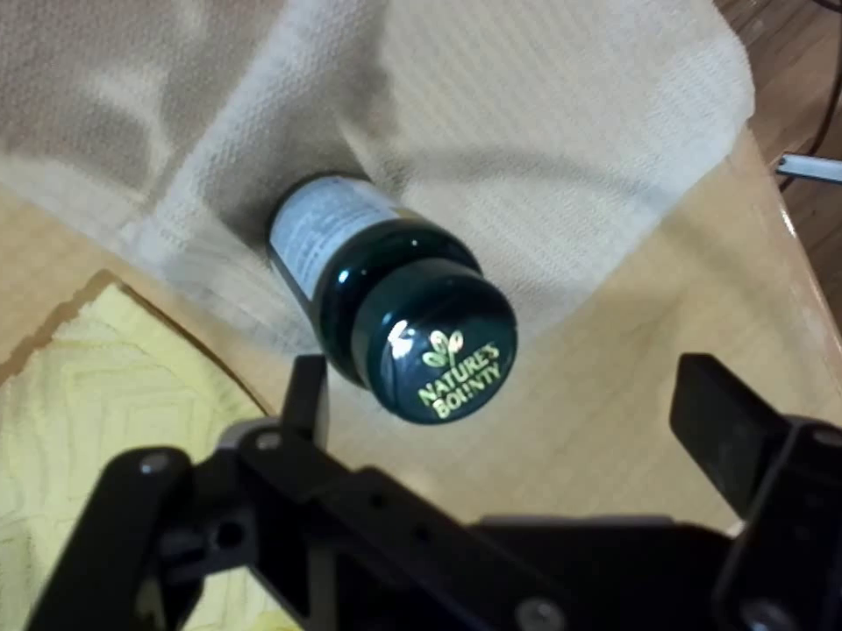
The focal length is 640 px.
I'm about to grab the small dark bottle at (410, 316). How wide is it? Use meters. Just about 0.047m.
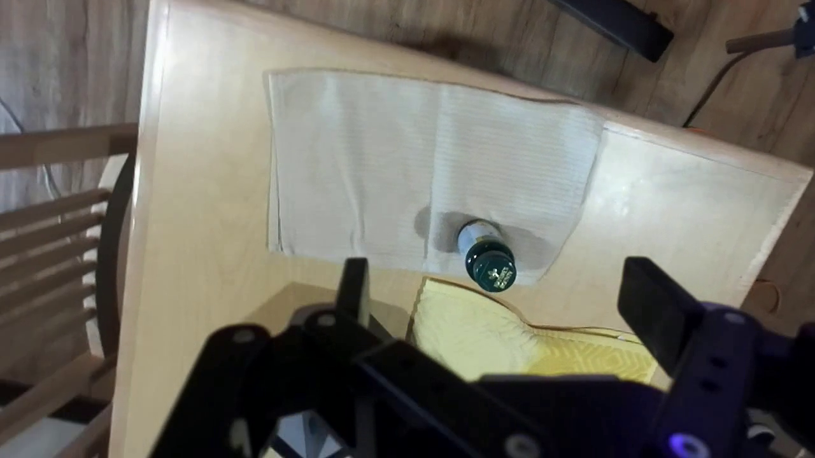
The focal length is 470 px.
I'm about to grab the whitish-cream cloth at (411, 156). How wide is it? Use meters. Just about 0.214m.
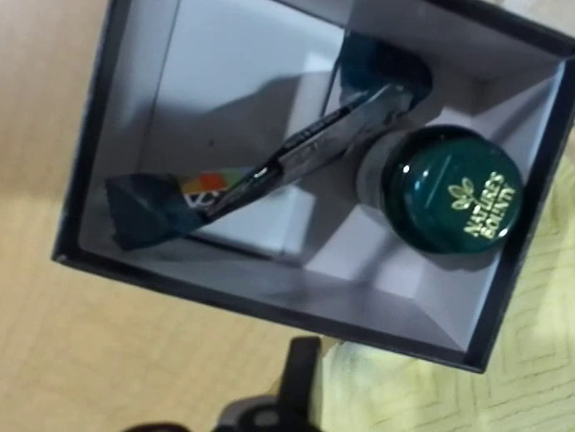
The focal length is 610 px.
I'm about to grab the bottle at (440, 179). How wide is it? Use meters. Just about 0.045m.
